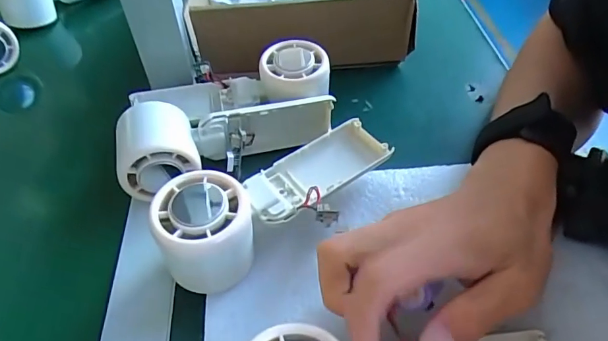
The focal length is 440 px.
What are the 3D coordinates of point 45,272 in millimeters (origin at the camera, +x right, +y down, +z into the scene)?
(-346, 137, 595)

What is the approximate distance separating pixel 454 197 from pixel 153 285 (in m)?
0.19

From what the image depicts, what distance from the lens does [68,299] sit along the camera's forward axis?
2.022 ft

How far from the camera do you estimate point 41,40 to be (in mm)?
529

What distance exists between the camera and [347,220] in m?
0.31

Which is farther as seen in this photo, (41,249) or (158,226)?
(41,249)

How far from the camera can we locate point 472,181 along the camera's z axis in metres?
0.25

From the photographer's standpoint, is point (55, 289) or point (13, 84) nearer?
point (13, 84)

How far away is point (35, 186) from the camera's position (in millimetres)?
549

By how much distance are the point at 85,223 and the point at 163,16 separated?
348 millimetres

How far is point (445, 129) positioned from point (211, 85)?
205 millimetres

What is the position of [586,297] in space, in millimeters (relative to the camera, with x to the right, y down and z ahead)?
(165, 74, 259)

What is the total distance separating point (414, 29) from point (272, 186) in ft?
0.74

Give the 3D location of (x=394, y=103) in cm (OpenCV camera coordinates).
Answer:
(8.1, -6.1, 40.0)

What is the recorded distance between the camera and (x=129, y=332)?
266 millimetres

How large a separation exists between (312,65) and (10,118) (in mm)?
357

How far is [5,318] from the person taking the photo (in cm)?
58.3

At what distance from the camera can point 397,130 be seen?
0.38m

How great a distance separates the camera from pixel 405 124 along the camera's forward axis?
0.39 m

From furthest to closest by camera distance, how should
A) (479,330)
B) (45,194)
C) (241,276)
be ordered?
(45,194) > (241,276) > (479,330)

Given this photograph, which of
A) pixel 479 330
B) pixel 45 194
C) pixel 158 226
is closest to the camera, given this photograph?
pixel 479 330

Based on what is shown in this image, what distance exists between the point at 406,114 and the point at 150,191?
22.5cm

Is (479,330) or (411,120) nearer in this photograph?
(479,330)
